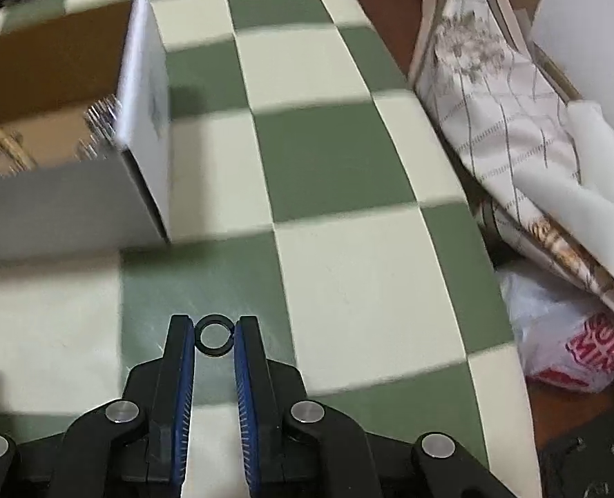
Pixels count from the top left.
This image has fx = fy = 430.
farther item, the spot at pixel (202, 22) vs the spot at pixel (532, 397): spot at pixel (532, 397)
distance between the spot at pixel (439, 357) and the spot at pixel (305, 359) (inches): 2.4
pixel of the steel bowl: not visible
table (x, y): (355, 180)
